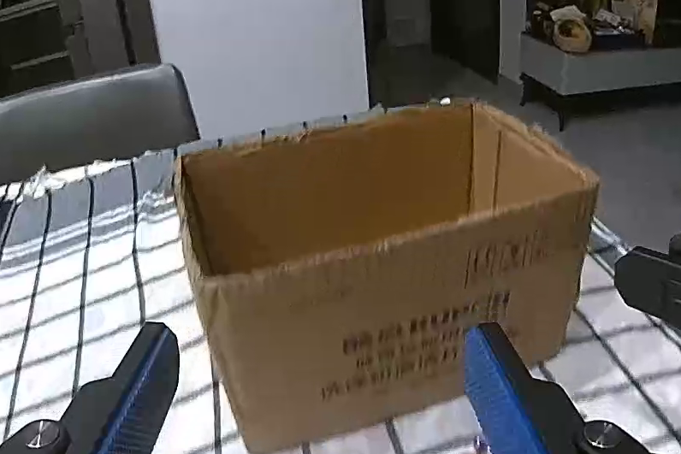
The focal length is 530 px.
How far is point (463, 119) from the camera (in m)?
0.40
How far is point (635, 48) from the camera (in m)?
2.16
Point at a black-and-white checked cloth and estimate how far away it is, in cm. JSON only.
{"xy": [58, 273], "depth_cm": 49.9}
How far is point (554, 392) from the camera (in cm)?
8.7
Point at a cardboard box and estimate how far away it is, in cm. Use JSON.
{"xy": [348, 254], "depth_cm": 24.2}
